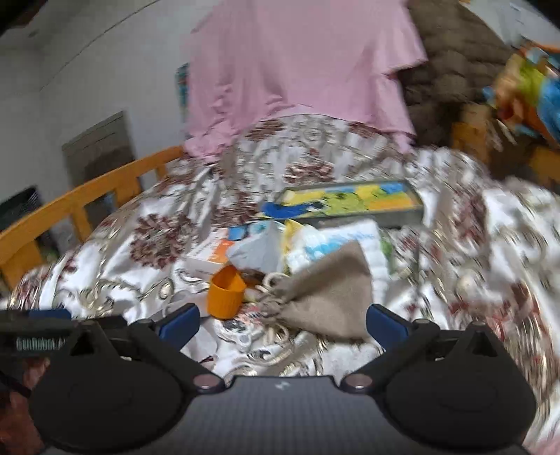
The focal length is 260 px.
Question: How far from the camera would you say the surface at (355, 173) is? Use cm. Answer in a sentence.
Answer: In camera coordinates, the surface at (355, 173) has a depth of 79.6 cm.

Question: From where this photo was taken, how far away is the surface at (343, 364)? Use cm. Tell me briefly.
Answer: The surface at (343, 364) sits 23.8 cm from the camera.

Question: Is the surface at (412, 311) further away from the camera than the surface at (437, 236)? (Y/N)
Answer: N

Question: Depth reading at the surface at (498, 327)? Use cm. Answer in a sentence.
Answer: Measured from the camera, the surface at (498, 327) is 21.5 cm away.

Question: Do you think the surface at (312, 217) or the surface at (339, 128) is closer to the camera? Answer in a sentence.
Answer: In this photo, of the surface at (312, 217) and the surface at (339, 128), the one closer to the camera is the surface at (312, 217).

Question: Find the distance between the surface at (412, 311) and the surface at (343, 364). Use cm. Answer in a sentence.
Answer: The distance separating the surface at (412, 311) and the surface at (343, 364) is roughly 12.1 cm.

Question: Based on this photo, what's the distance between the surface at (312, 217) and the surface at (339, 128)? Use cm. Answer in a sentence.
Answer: The real-world distance between the surface at (312, 217) and the surface at (339, 128) is approximately 52.1 cm.

